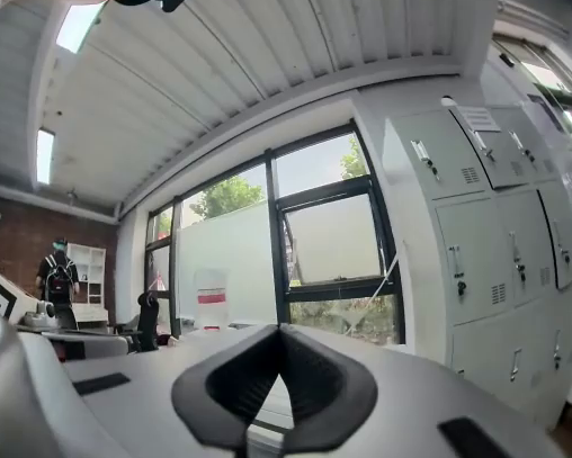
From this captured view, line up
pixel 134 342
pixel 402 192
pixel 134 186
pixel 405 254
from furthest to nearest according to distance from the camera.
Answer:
pixel 134 186, pixel 134 342, pixel 405 254, pixel 402 192

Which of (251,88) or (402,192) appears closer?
(402,192)

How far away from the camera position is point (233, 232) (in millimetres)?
1836

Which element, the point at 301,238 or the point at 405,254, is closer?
the point at 405,254

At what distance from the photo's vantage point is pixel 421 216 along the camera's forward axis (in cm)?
58.4

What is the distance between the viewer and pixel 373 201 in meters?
1.278

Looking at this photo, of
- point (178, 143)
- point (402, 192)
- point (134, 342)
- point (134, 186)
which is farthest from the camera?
point (134, 186)

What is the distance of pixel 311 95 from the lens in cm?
134.4

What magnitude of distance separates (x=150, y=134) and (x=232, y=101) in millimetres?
1103

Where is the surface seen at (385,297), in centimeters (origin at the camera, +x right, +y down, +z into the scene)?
(77.1, 51.5, 114.5)

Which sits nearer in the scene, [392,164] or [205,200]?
[392,164]

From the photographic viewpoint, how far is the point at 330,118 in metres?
1.509

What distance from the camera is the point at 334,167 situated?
1.573 meters

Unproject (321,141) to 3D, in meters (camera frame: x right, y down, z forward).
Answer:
(0.372, -0.920, 1.678)

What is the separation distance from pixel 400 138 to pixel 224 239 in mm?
1797

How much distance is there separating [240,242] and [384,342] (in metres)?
1.628

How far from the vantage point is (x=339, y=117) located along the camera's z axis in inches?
58.81

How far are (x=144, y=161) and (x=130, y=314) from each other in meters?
2.475

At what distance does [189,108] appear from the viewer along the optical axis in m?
1.460

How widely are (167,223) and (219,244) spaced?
139.2 cm

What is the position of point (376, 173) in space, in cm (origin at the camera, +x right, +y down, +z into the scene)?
(72.2, -44.7, 125.7)

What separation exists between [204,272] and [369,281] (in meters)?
1.227

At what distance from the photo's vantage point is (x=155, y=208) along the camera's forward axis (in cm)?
267.4
